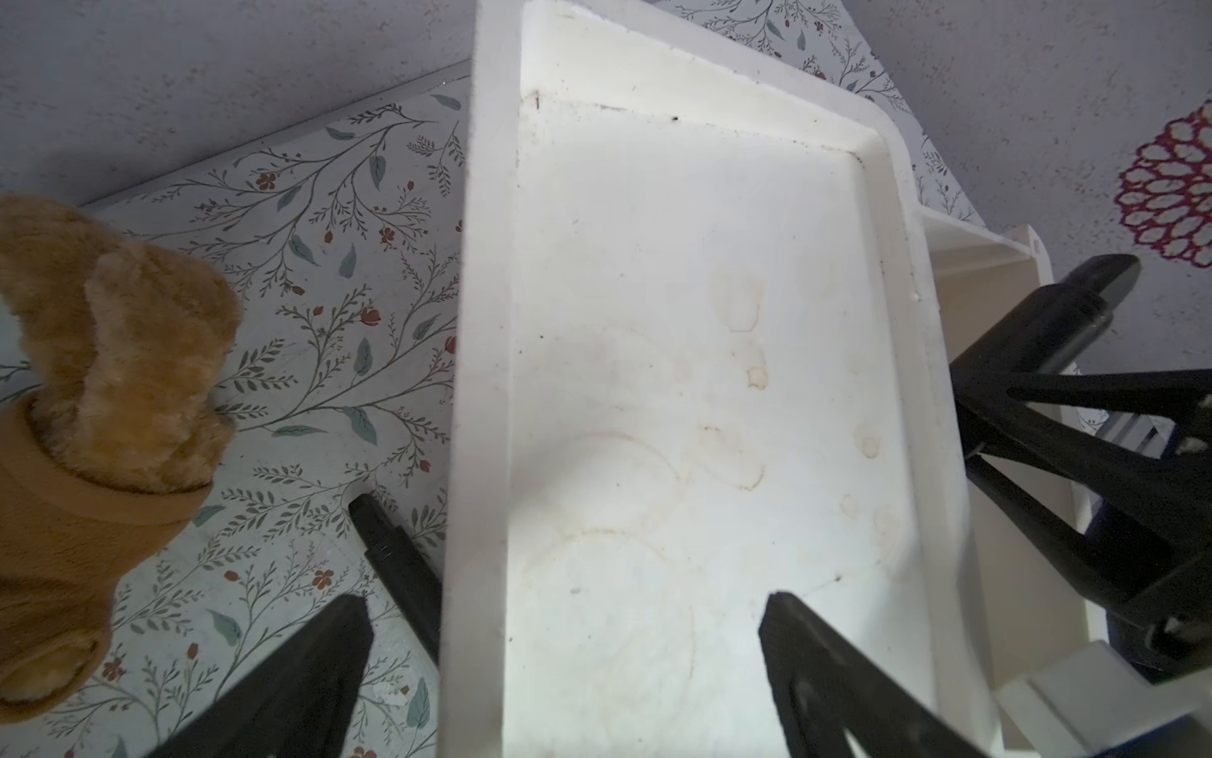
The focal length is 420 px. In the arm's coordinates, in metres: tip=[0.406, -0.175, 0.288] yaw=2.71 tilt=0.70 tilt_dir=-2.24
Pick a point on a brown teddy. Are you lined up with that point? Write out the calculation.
Brown teddy: at (115, 440)
Spot straight below the gripper: (562, 583)
Error right in the picture ~ -0.231 m
Error up in the picture ~ 0.045 m
Picture right, in the arm's axes = (cos(yaw), sin(yaw)) = (cos(2.71), sin(2.71)) = (-0.908, 0.418)
Picture up, in the arm's axes = (-sin(yaw), cos(yaw)) = (-0.418, -0.908)
Move = error right * picture right + error up * picture up = -0.231 * (-0.908, 0.418) + 0.045 * (-0.418, -0.908) = (0.191, -0.137) m
Goal = tip + move = (0.406, -0.175) + (0.191, -0.137) = (0.597, -0.312) m
Length of the move = sqrt(0.191**2 + (-0.137)**2) = 0.235 m
Lined up (within 0.02 m)? 0.235 >= 0.02, so no
